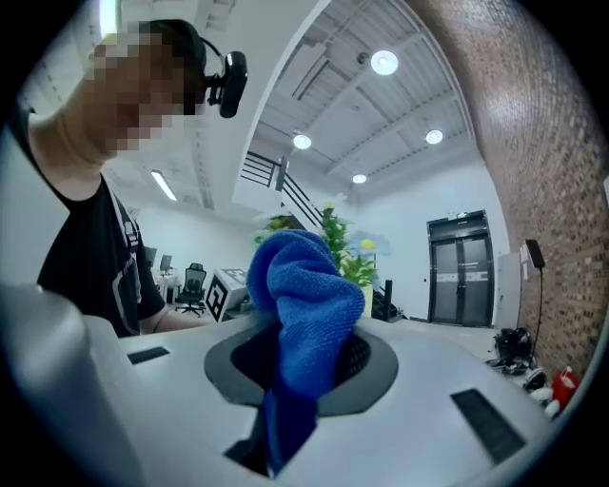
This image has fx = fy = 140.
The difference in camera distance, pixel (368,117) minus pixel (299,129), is -0.9 m.
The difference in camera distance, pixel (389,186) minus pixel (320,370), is 5.1 m.
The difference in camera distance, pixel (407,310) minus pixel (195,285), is 1.0 m.
